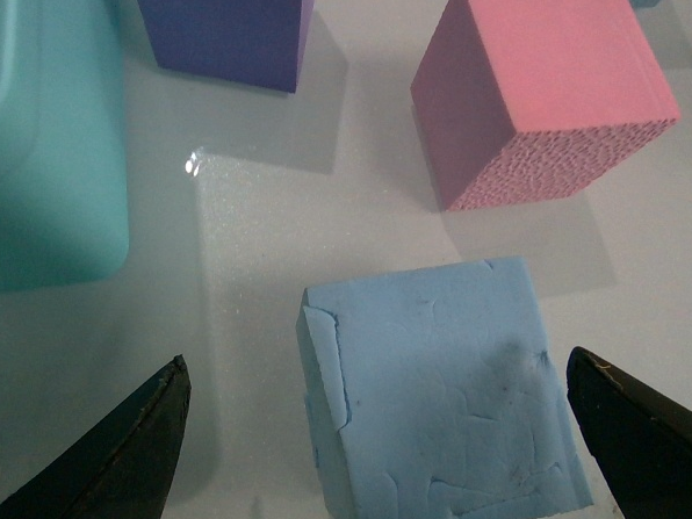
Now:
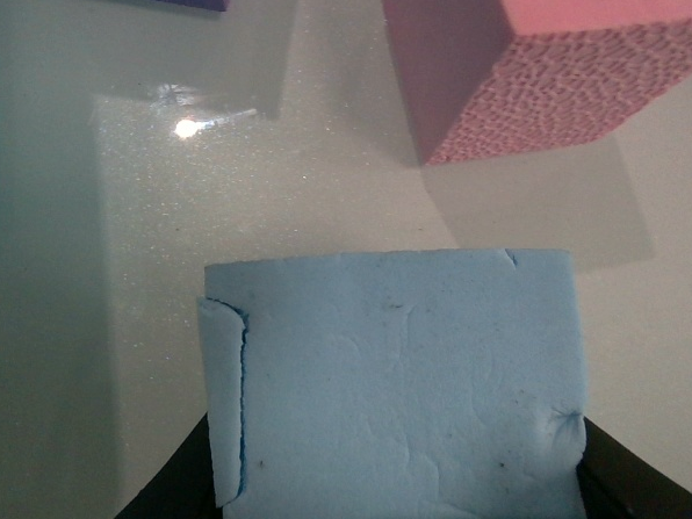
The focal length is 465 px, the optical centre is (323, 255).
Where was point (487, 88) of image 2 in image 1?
[495, 162]
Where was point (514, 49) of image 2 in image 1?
[516, 140]
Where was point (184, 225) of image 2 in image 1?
[264, 252]
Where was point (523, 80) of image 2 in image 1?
[520, 157]
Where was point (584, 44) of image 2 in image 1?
[560, 137]
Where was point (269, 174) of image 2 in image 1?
[328, 215]
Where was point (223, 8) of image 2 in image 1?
[293, 91]
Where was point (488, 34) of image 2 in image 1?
[497, 127]
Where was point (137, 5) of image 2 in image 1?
[226, 84]
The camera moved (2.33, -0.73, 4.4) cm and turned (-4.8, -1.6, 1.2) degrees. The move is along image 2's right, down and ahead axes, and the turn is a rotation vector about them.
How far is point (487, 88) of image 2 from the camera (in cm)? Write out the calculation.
Same point in image 1: (495, 162)
Lens distortion: small
Corrected for the turn = (495, 162) rotated by (4.8, 1.6, -1.2) degrees = (511, 116)
Disparity in y = 116 − 88 = 28 px
Pixels from centre = 116 − 255 = -139 px
Depth = (focal length × move down − pixels from centre × move ahead) / disparity = (465 × (-0.73) − (-139) × 4.4) / 28 = (-339.45 − (-611.6)) / 28 = 272.15 / 28 = 9.7 cm
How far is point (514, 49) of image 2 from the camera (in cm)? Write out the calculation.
Same point in image 1: (516, 140)
Lens distortion: small
Corrected for the turn = (516, 140) rotated by (4.8, 1.6, -1.2) degrees = (534, 92)
Disparity in y = 92 − 49 = 43 px
Pixels from centre = 92 − 255 = -163 px
Depth = (focal length × move down − pixels from centre × move ahead) / disparity = (465 × (-0.73) − (-163) × 4.4) / 43 = (-339.45 − (-717.2)) / 43 = 377.75 / 43 = 8.8 cm
